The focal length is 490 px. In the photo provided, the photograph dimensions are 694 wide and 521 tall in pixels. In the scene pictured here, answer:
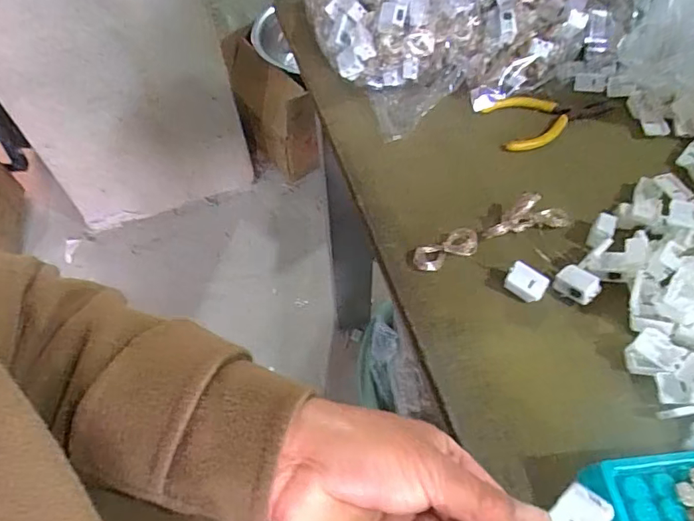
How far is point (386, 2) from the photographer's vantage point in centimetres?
41.1

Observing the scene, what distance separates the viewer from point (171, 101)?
1040 millimetres

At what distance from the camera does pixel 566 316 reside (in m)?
0.348

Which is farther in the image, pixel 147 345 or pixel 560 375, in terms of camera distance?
pixel 560 375

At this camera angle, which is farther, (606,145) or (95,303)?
(606,145)

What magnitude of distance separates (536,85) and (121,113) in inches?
34.15

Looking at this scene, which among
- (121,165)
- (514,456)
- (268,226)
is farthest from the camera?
(268,226)

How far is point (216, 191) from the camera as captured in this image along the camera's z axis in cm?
127.4

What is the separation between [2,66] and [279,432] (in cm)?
93.9

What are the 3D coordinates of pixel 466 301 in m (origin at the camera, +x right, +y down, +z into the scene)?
(0.086, 0.029, 0.355)

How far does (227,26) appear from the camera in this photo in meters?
1.207

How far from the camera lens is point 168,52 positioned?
3.101 feet

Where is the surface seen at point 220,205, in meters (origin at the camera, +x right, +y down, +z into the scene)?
(-0.328, -0.144, 1.280)

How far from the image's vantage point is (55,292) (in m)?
0.275

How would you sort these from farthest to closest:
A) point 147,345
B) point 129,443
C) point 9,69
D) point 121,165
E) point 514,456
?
point 121,165 > point 9,69 > point 514,456 > point 147,345 > point 129,443

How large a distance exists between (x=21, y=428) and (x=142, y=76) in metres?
0.946

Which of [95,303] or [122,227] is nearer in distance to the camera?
[95,303]

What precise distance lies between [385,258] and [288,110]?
86.8 cm

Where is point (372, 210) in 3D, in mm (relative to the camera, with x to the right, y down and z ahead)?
(21, -41, 402)

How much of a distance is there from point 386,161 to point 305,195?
2.925 ft

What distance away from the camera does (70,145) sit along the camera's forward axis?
1.024m

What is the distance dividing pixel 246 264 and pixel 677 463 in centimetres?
104.3

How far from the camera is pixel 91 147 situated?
1.052m
